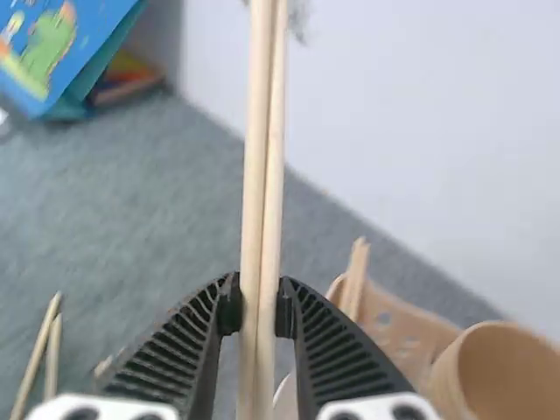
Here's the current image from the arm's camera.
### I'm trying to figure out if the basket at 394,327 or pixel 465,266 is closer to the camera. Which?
the basket at 394,327

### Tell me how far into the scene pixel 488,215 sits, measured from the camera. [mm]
433 millimeters

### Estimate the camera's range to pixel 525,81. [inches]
13.6 inches

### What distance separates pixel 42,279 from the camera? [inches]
14.6 inches

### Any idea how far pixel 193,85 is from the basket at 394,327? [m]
0.481 meters

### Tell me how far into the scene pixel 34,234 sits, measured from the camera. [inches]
15.7 inches

